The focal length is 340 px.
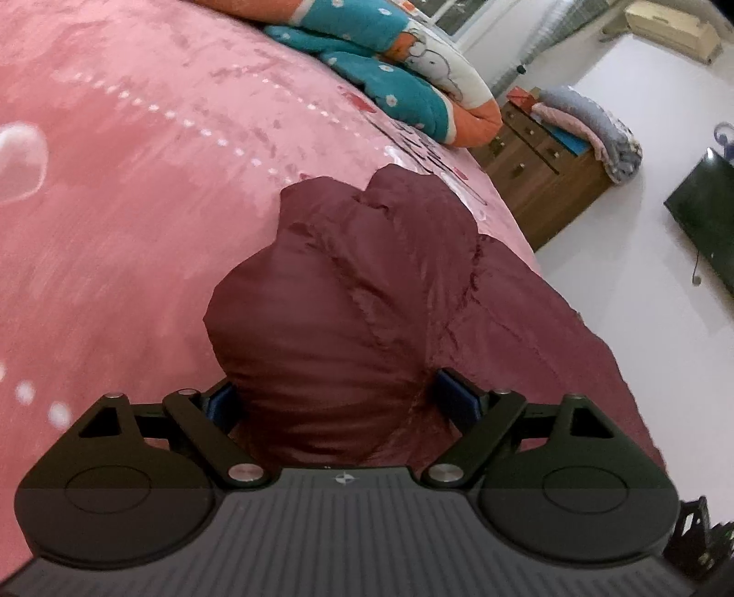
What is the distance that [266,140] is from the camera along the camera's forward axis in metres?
0.259

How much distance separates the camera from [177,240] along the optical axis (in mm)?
164

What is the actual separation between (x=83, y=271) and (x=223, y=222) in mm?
87

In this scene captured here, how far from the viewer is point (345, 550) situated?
0.042 meters

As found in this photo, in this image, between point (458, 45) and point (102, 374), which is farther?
point (458, 45)

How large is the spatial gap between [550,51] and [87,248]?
8.194 ft

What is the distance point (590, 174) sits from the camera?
1.183 meters

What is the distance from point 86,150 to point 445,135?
2.259 ft

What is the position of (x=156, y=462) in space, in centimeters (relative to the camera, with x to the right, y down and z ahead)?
(-4.0, 3.6, 5.6)

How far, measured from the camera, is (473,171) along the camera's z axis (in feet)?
2.370

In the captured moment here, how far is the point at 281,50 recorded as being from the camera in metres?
0.464

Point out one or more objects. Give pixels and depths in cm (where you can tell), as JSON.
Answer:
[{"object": "folded quilt", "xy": [389, 78], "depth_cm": 56.8}, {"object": "maroon puffy jacket", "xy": [367, 299]}]

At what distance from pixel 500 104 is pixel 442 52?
1.562 metres

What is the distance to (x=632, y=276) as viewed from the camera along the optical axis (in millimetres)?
1027

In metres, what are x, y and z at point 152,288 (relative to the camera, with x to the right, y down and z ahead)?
(-0.093, -0.001, 0.143)

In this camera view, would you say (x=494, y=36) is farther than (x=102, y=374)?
Yes

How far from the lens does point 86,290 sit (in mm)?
119

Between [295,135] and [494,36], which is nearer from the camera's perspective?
[295,135]
